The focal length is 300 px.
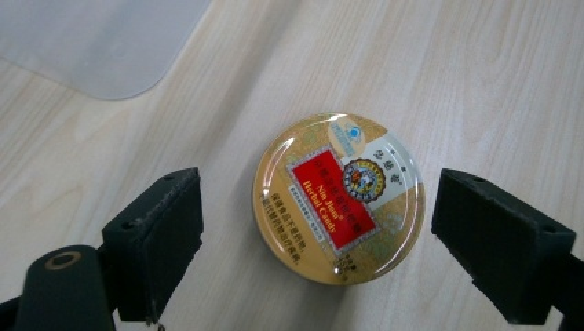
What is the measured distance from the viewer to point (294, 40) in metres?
0.17

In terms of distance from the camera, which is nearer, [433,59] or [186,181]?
[186,181]

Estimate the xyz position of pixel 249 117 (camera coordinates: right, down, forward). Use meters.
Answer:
(-0.022, -0.024, 0.153)

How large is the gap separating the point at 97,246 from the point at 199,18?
12.8 centimetres

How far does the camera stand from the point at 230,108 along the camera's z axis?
154 millimetres

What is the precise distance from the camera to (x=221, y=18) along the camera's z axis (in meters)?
0.17

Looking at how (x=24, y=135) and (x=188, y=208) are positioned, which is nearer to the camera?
(x=188, y=208)

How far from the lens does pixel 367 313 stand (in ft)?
0.43

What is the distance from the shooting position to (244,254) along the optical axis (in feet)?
0.45

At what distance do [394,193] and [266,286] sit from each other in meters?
0.07

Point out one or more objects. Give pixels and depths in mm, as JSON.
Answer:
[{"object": "round gold candy tin", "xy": [340, 197], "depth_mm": 121}]

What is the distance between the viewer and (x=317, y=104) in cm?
15.6

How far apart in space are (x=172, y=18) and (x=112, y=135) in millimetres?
73

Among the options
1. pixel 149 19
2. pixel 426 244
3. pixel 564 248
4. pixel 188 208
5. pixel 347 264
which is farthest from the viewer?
pixel 149 19

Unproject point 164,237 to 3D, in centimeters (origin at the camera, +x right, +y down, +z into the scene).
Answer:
(-3.0, 1.7, 7.1)

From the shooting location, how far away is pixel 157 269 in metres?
0.07

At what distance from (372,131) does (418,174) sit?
0.085 feet

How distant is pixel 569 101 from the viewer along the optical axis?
6.42 inches
